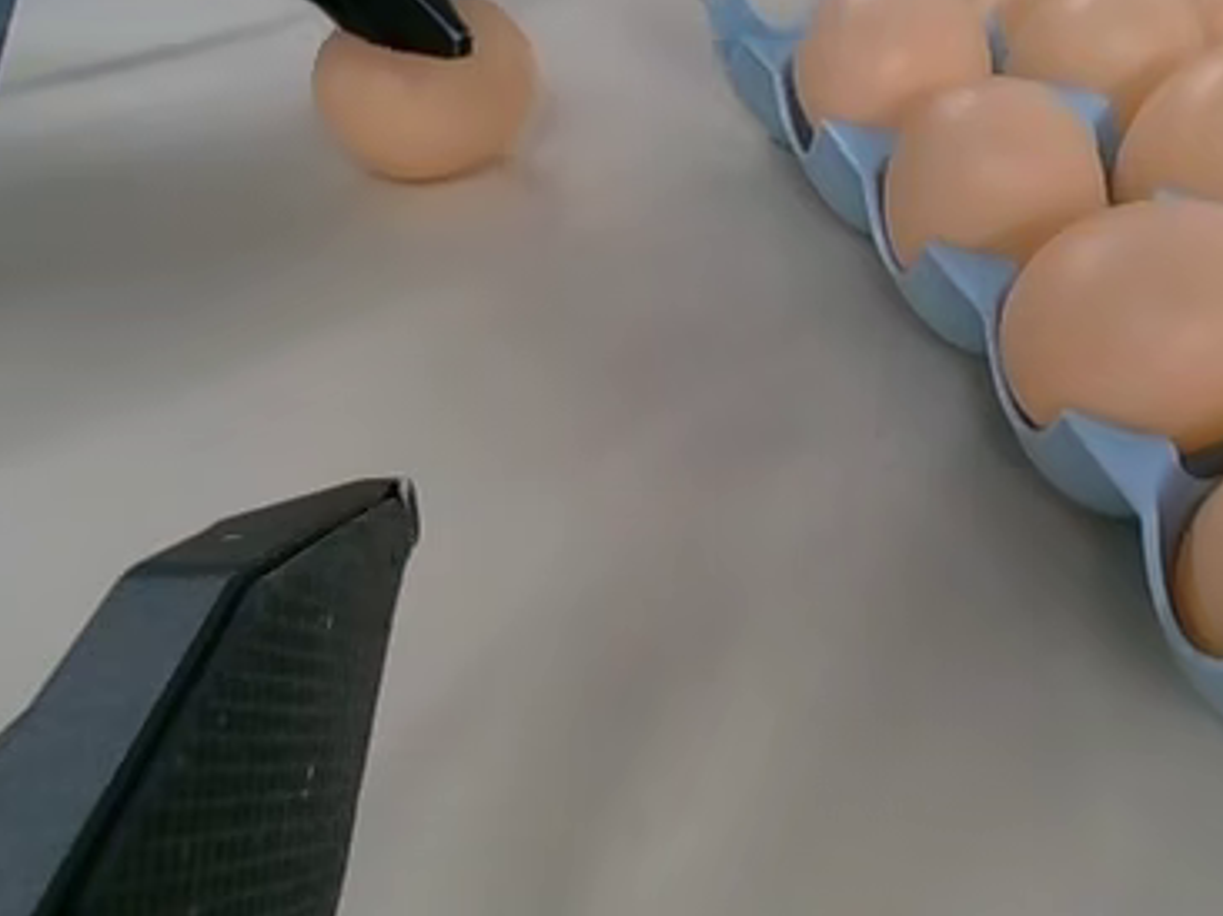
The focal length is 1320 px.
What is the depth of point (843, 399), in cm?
26.3
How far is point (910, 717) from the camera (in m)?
0.198
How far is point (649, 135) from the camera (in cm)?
33.7
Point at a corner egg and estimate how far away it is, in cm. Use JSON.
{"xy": [994, 165], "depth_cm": 24.0}
